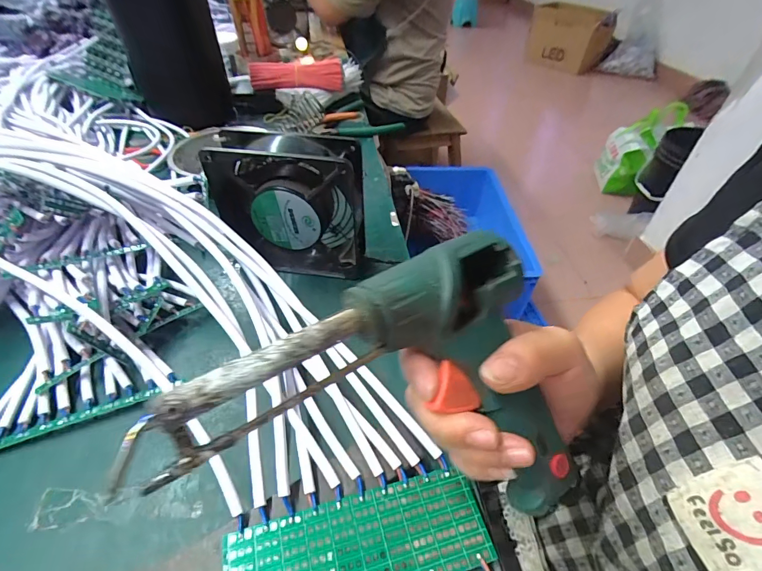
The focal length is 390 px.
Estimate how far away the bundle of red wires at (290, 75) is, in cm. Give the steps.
Opposite edges: (250, 79), (343, 74)
Physical span ≈ 14.9 cm
Span in pixels = √((343 − 250)² + (79 − 74)²) = 93 px
Depth = focal length × physical span ÷ span in pixels = 390 × 14.9 ÷ 93 = 62.5 cm
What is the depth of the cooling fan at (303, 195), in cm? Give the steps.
Opposite edges: (208, 198), (397, 214)
Physical span ≈ 16.5 cm
Span in pixels = √((397 − 208)² + (214 − 198)²) = 190 px
Depth = focal length × physical span ÷ span in pixels = 390 × 16.5 ÷ 190 = 33.9 cm
